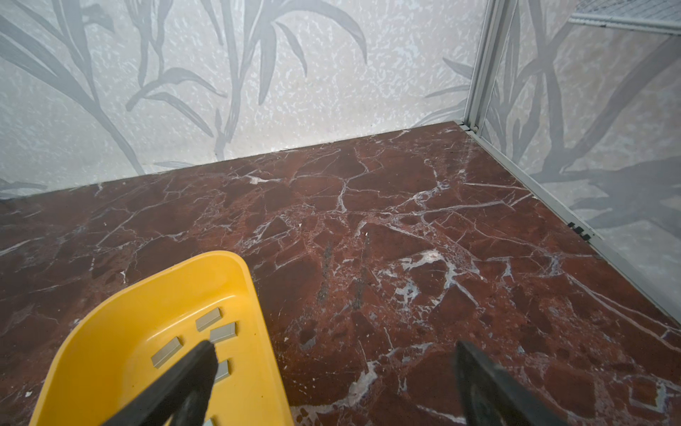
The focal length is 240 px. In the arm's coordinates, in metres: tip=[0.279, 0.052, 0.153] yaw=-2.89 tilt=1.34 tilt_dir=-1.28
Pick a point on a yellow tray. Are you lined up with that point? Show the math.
Yellow tray: at (103, 369)
Going straight down, the gripper lands: below the picture
Offset right in the picture ≈ -0.234 m
Offset up in the picture ≈ 0.046 m
Picture right, in the arm's axes = (cos(yaw), sin(yaw)) = (cos(-2.89), sin(-2.89)) = (-0.969, -0.249)
Picture up, in the arm's axes = (-sin(yaw), cos(yaw)) = (0.249, -0.969)
Move = offset right * picture right + offset up * picture up = -0.234 * (-0.969, -0.249) + 0.046 * (0.249, -0.969) = (0.238, 0.014) m
New position = tip + move = (0.279, 0.052) + (0.238, 0.014) = (0.517, 0.066) m
Distance to move = sqrt(0.238^2 + 0.014^2) = 0.238 m
Lined up (within 0.02 m)? 0.238 >= 0.02, so no
